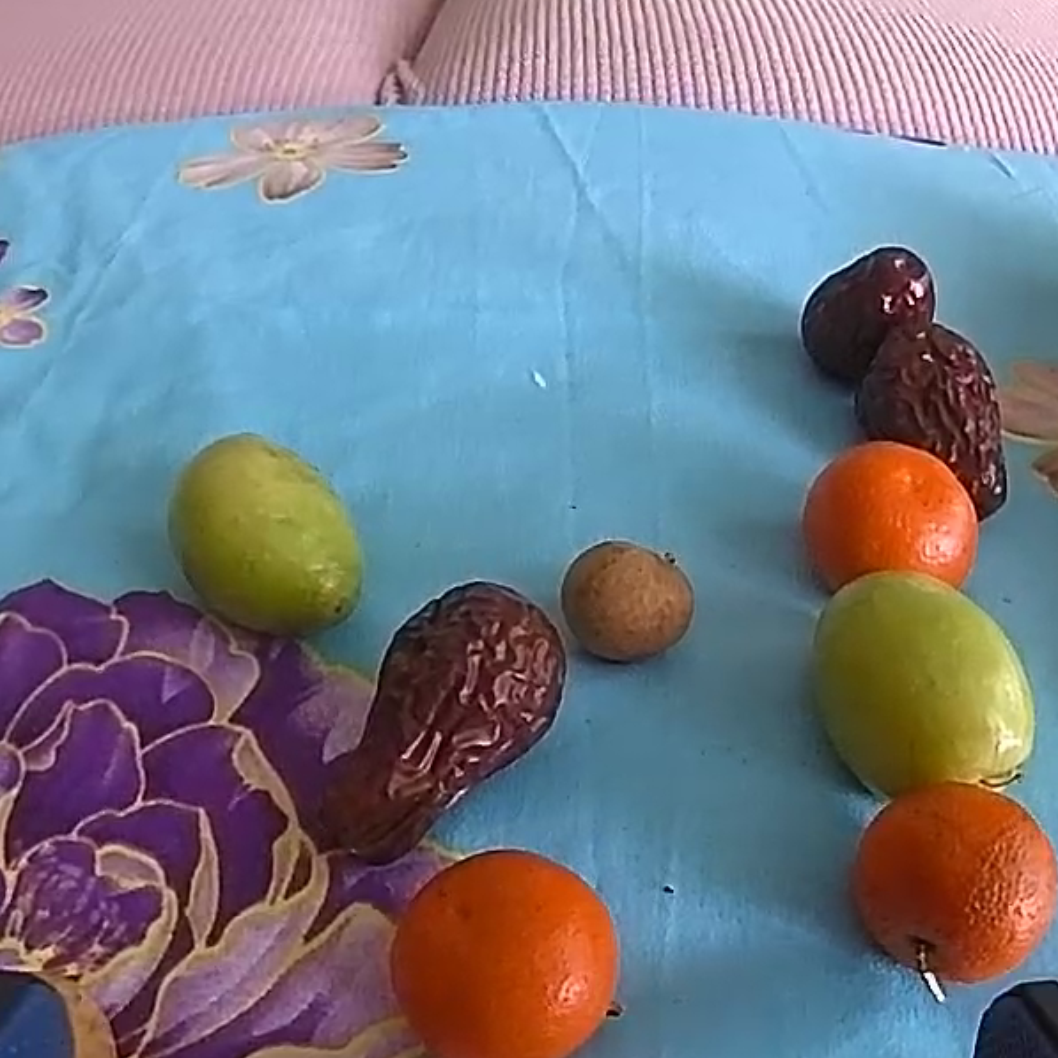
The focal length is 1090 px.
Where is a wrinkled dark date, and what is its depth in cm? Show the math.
Location: (472, 681)
Endpoints: (321, 810), (549, 615)
Span in pixels = √((549 − 321)² + (810 − 615)²) = 300 px
True span ≈ 5.3 cm
Depth = focal length × true span / span in pixels = 1090 × 5.3 / 300 = 19.3 cm
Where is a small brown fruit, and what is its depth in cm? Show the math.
Location: (630, 601)
Endpoints: (599, 545), (654, 654)
Span in pixels = √((654 − 599)² + (654 − 545)²) = 122 px
True span ≈ 2.4 cm
Depth = focal length × true span / span in pixels = 1090 × 2.4 / 122 = 21.4 cm
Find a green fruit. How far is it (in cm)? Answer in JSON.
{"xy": [915, 672], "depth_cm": 18.5}
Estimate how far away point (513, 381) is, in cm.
28.9
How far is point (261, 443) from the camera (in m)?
0.227
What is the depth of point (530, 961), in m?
0.156
